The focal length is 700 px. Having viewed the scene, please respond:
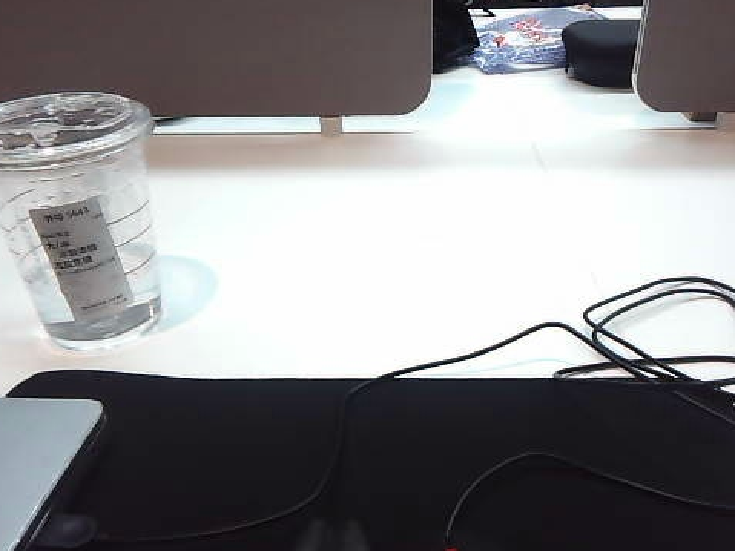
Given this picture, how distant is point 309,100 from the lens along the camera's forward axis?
2.271ft

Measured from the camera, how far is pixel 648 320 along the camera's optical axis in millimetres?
401

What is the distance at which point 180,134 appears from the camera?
2.413 ft

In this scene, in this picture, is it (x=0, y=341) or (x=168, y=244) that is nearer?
(x=0, y=341)

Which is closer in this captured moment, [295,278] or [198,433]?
[198,433]

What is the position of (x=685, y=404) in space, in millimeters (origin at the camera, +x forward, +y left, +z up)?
(326, -151, -61)

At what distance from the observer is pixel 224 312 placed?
428 millimetres

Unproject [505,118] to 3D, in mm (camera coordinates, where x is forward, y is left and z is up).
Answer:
(749, -149, 169)

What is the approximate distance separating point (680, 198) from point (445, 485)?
0.371 m

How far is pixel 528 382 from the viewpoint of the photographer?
0.346 m

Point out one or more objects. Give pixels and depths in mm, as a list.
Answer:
- small cups (65, 215): 349 mm
- black mat (410, 516): 275 mm

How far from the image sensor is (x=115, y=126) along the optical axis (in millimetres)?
357

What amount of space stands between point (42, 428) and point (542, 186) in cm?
42.2

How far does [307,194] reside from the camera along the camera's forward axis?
0.586m

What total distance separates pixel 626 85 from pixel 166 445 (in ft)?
2.364

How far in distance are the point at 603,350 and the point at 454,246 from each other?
0.500 ft

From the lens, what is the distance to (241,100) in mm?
696

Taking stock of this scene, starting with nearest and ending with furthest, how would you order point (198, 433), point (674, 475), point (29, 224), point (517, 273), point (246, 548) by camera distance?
point (246, 548) → point (674, 475) → point (198, 433) → point (29, 224) → point (517, 273)
